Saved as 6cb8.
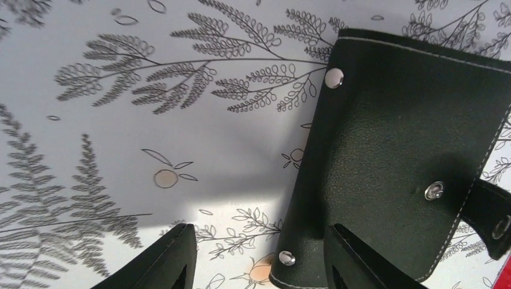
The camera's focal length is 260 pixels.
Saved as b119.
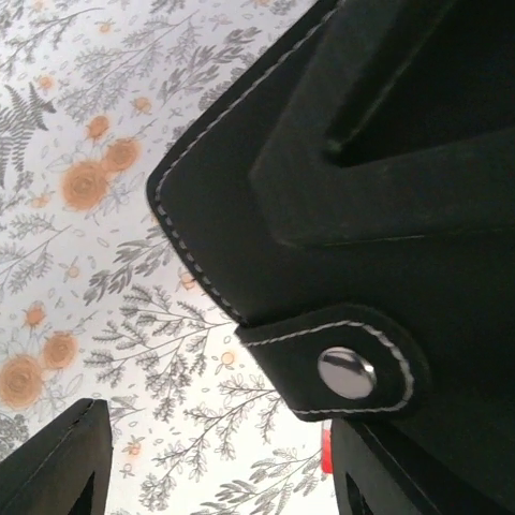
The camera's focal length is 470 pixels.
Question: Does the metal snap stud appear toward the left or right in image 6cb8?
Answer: Right

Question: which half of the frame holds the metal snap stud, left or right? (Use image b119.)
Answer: Right

